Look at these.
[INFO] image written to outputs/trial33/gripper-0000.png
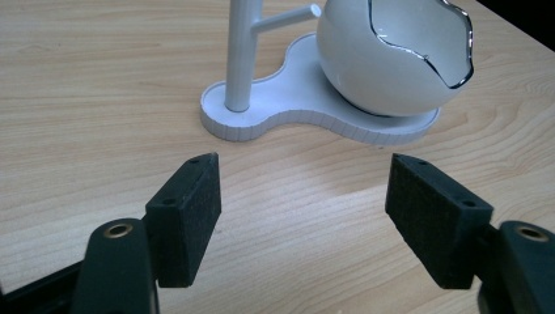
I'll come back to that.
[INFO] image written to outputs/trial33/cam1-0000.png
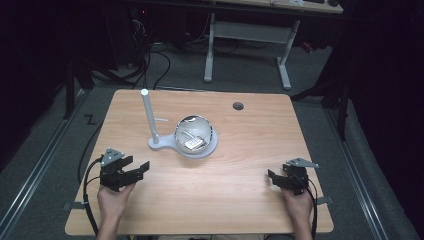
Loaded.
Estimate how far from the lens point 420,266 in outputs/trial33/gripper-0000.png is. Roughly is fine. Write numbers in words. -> eight inches
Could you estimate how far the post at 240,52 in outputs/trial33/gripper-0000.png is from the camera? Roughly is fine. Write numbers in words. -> seven inches
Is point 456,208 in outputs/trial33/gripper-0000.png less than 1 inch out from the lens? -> no
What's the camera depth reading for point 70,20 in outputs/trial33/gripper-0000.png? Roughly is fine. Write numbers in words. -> eleven inches
